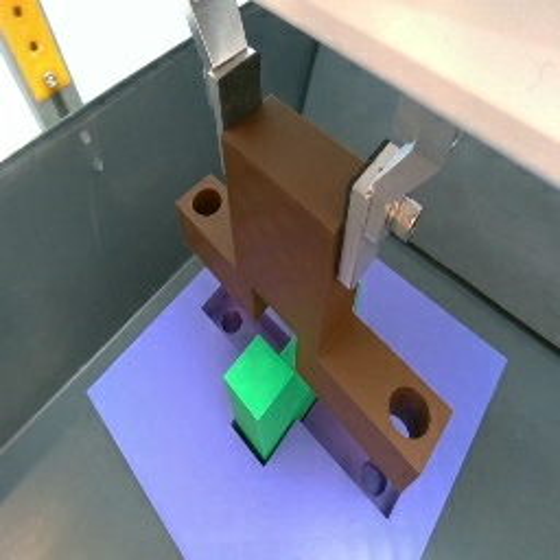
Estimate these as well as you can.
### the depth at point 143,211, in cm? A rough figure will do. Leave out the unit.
34

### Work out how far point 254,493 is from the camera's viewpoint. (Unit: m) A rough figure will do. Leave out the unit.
0.22

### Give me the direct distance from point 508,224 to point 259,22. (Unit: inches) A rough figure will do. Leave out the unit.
11

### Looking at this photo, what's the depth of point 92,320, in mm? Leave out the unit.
327

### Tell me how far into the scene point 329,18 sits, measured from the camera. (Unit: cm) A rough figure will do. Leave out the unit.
8

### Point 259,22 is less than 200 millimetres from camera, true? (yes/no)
no

